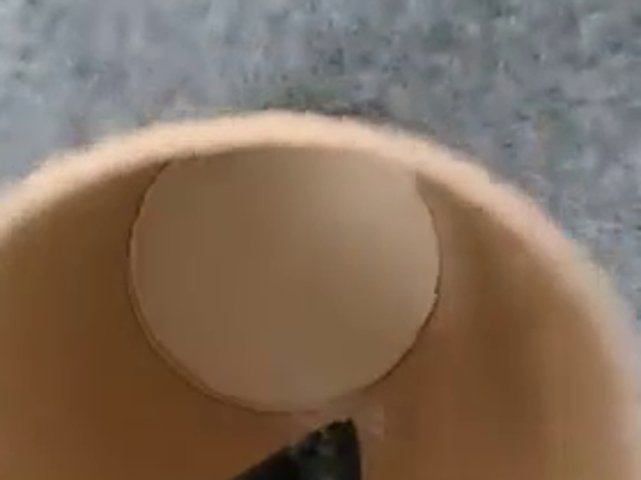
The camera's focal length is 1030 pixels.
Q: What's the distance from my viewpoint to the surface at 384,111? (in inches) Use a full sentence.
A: Measured from the camera, the surface at 384,111 is 6.9 inches away.
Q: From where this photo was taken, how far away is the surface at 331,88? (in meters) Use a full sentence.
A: The range from the camera to the surface at 331,88 is 0.175 meters.
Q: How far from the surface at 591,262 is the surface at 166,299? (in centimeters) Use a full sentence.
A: Measured in 3D, the distance from the surface at 166,299 to the surface at 591,262 is 7.5 centimeters.
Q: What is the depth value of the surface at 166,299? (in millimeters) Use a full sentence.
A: In this image, the depth of the surface at 166,299 is roughly 181 millimeters.
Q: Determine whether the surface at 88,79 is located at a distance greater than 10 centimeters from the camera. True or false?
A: true
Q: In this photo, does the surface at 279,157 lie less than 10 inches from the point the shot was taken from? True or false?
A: true
